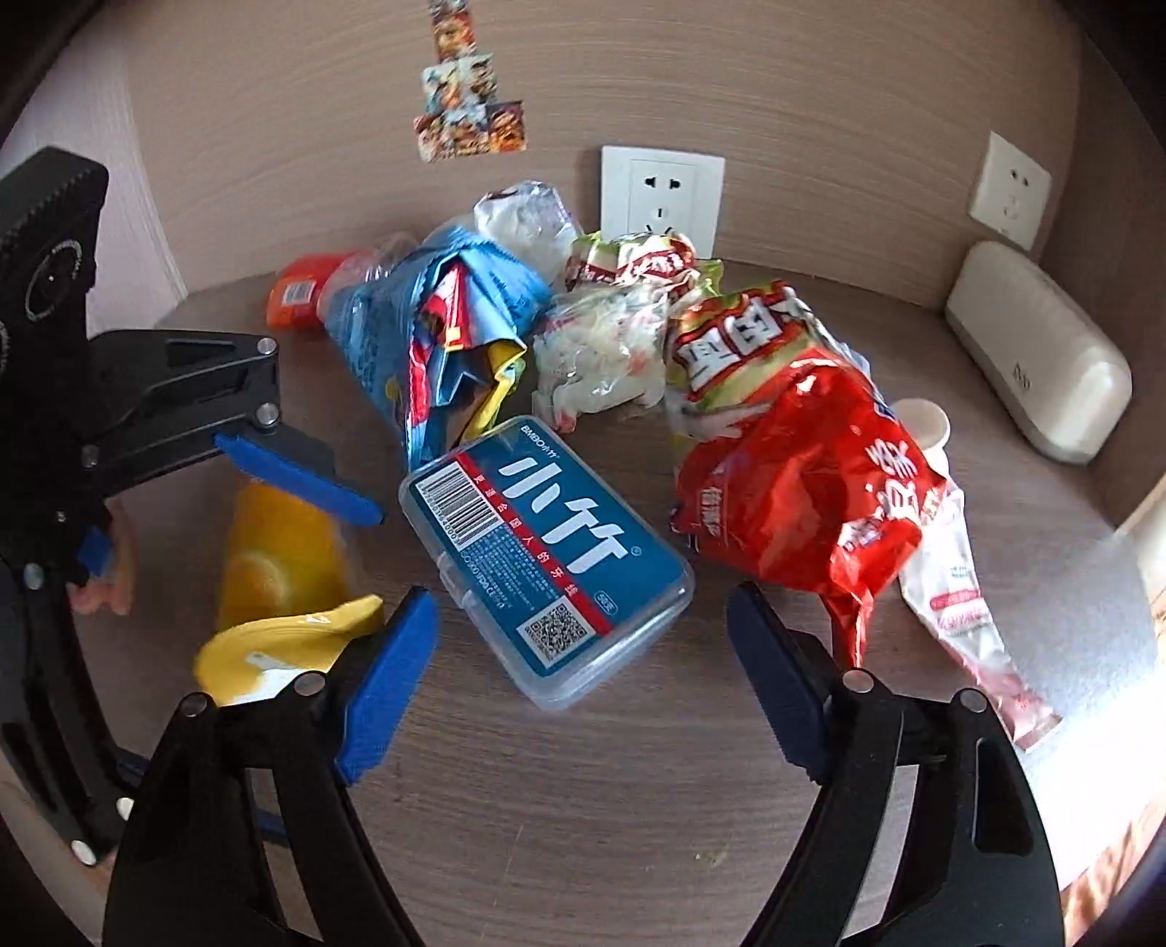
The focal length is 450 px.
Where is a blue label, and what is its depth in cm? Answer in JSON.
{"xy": [546, 554], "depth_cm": 12.0}
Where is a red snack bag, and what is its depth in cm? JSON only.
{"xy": [794, 467], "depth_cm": 10.2}
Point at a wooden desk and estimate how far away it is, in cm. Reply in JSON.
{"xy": [584, 837], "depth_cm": 9.4}
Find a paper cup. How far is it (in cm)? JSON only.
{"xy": [922, 425], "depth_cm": 13.1}
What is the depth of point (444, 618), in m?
0.137
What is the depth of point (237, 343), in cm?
11.0
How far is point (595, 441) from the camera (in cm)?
18.5
